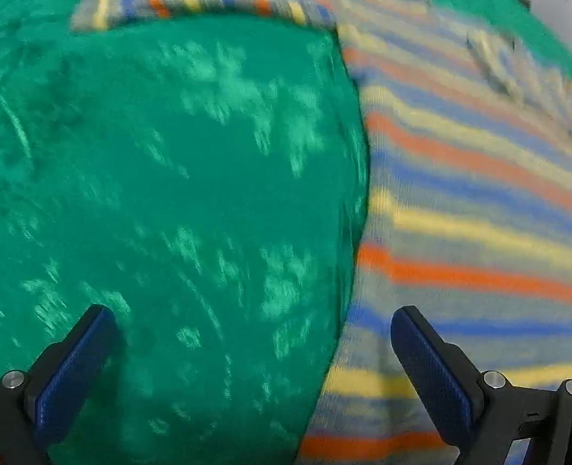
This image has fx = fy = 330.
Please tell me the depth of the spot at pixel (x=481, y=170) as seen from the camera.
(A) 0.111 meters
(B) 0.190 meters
B
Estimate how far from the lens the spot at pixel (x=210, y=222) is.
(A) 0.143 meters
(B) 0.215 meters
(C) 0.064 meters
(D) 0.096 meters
A
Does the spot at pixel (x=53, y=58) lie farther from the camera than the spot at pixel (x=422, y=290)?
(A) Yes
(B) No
A
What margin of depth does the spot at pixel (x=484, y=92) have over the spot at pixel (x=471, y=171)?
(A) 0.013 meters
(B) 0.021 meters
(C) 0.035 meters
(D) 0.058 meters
D
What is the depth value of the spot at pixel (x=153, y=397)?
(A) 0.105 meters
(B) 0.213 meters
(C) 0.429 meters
A
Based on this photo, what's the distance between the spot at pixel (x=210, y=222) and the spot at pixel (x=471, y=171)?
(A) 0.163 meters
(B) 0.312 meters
A
